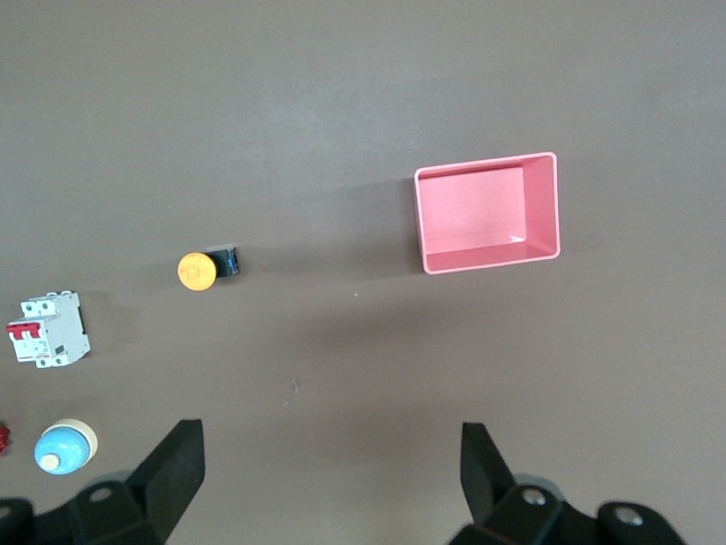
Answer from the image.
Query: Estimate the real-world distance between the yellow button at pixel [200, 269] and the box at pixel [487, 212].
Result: 32.5 cm
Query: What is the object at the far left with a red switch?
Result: A circuit breaker
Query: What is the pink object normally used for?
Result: Holding or storing small items
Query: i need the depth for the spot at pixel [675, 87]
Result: 49.6 cm
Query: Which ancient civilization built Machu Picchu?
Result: The Inca civilization built Machu Picchu.
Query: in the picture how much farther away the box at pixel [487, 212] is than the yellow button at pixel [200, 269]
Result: 7.3 cm
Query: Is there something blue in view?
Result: Yes, a blue and white object
